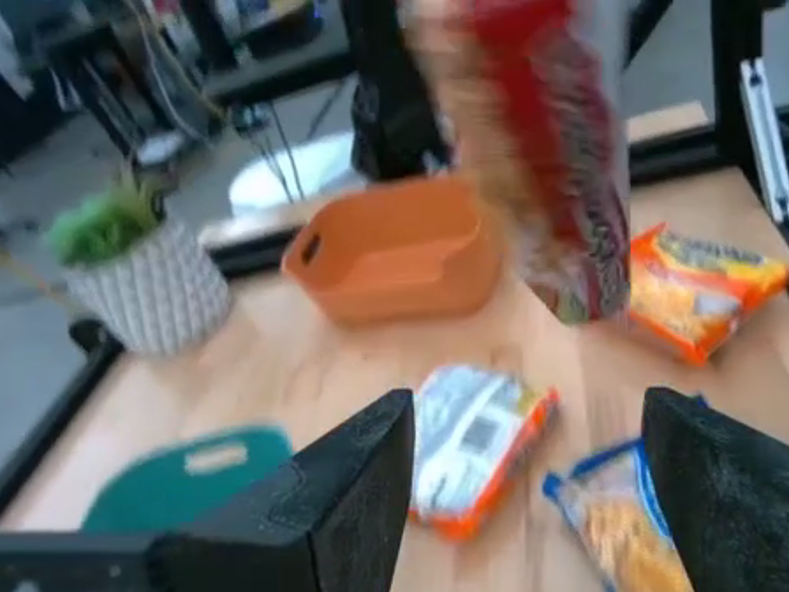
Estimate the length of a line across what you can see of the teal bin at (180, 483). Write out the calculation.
True span ≈ 14.1 cm
Edges: (86, 520), (288, 442)
Apparent span = sqrt((288 - 86)^2 + (520 - 442)^2) = 217 px
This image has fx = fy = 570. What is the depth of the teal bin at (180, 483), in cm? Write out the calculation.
Distance from the camera = focal length * true span / apparent span = 570 * 14.1 / 217 = 37.0 cm
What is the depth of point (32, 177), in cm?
514.6
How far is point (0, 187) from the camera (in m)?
5.155
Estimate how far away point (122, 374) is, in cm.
64.8
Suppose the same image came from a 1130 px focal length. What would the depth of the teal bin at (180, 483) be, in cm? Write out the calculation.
Distance from the camera = focal length * true span / apparent span = 1130 * 14.1 / 217 = 73.4 cm
